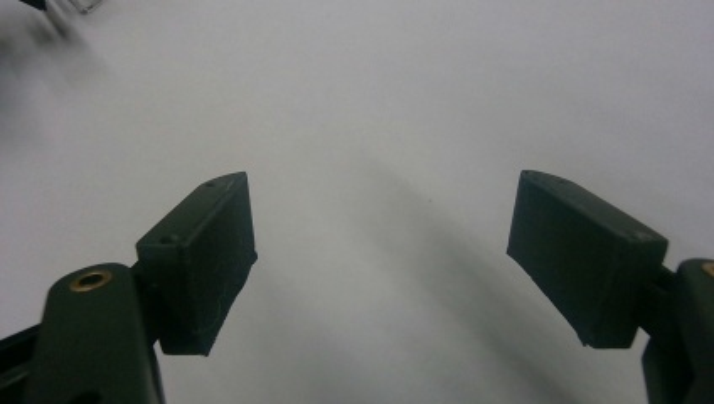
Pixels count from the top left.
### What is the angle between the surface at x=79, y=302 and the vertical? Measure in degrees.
51°

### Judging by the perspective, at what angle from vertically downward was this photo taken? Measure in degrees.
29°

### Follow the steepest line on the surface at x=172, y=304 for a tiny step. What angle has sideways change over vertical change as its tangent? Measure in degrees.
44°

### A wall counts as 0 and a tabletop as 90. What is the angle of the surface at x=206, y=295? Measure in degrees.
10°

